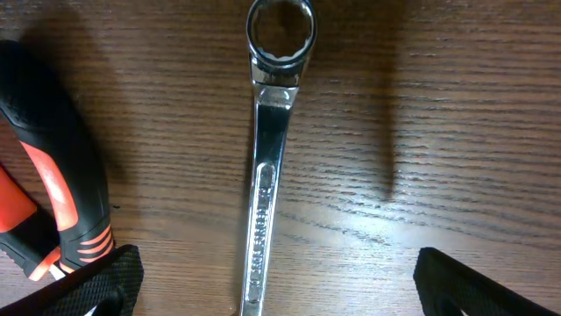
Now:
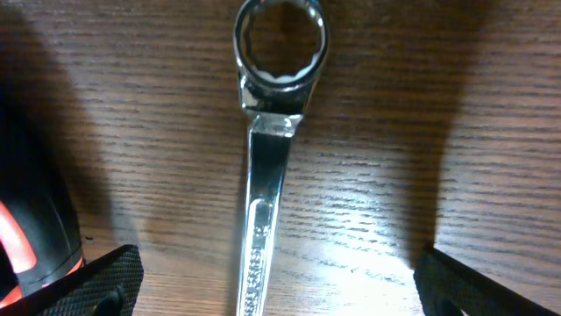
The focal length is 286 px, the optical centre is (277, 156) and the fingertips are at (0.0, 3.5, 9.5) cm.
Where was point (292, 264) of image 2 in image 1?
[292, 227]
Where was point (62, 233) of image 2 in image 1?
[98, 199]
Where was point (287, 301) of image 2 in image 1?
[287, 264]
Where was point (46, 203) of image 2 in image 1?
[86, 174]
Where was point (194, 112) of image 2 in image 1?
[211, 91]
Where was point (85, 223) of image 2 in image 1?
[114, 192]
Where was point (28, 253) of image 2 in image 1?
[71, 212]
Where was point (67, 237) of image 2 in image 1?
[102, 202]
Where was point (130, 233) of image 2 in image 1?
[152, 201]
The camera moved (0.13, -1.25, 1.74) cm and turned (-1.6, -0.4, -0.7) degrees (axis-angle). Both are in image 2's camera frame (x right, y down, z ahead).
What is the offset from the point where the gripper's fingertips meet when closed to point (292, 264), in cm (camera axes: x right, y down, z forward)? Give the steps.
Match in image 1: (292, 227)
Lens distortion: small
With the camera's turn undone = (292, 227) rotated by (1.6, 0.4, 0.7) degrees = (293, 219)
Parallax in y = 219 - 264 = -45 px
Pixels from centre = 219 - 156 = 63 px
Depth = (focal length · move down - pixels from centre · move ahead) / parallax = (286 · (-1.25) - 63 · 1.74) / (-45) = (-357.5 - 109.62) / (-45) = -467.12 / (-45) = 10.4 cm
Right of the camera = (x - centre x) · depth / focal length = (292 - 277) · 10.4 / 286 = 0.5 cm
Down from the camera = (y - centre y) · depth / focal length = (264 - 156) · 10.4 / 286 = 3.9 cm
Offset = (right, down, depth) - fingertips = (0.5, 3.9, 10.4) - (0.0, 3.5, 9.5) = (0.5, 0.4, 0.9) cm
Would closing now pinch that exact spot? maybe
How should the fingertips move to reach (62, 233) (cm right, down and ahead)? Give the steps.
Match in image 1: (98, 199)
Lens distortion: small
With the camera's turn undone = (98, 199) rotated by (1.6, 0.4, 0.7) degrees = (101, 189)
Parallax in y = 189 - 233 = -44 px
Pixels from centre = 189 - 156 = 33 px
Depth = (focal length · move down - pixels from centre · move ahead) / parallax = (286 · (-1.25) - 33 · 1.74) / (-44) = (-357.5 - 57.42) / (-44) = -414.92 / (-44) = 9.4 cm
Right of the camera = (x - centre x) · depth / focal length = (62 - 277) · 9.4 / 286 = -7.1 cm
Down from the camera = (y - centre y) · depth / focal length = (233 - 156) · 9.4 / 286 = 2.5 cm
Offset = (right, down, depth) - fingertips = (-7.1, 2.5, 9.4) - (0.0, 3.5, 9.5) = (-7.1, -1.0, -0.1) cm
Would closing now pinch that exact spot? no
